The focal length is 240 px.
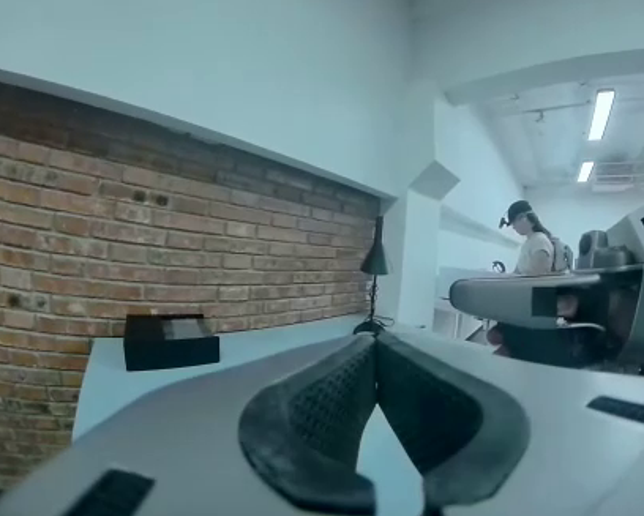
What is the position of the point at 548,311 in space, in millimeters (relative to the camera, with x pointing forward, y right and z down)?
(107, 135, 40)

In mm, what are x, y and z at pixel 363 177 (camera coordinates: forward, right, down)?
(1059, 189, -376)

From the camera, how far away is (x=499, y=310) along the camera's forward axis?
0.131 metres

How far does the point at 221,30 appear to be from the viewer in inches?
22.52

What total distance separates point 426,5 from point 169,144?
199.8 centimetres

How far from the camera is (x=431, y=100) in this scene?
1055 mm

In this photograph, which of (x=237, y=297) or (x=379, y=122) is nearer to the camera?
(x=237, y=297)

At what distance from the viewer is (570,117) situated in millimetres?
1677

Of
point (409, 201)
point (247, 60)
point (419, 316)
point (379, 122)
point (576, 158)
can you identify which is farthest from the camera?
point (576, 158)

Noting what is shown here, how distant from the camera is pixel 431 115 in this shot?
1.058m

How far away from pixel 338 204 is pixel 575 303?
3.638ft

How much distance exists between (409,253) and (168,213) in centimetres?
111.2

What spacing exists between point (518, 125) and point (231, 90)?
3.619 metres

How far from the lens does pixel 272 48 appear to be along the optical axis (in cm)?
69.0

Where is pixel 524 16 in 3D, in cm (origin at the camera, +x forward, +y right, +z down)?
(59.7, 107.9, -133.4)

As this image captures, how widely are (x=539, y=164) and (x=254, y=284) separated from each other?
204.03 inches

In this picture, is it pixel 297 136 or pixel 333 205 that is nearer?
pixel 297 136

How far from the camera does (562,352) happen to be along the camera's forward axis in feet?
0.406

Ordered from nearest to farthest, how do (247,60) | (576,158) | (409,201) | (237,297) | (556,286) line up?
(556,286) → (247,60) → (237,297) → (409,201) → (576,158)

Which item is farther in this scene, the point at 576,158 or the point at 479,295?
the point at 576,158

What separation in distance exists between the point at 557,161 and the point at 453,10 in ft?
12.930

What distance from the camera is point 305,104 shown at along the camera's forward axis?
82.1 centimetres

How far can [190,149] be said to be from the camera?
733mm
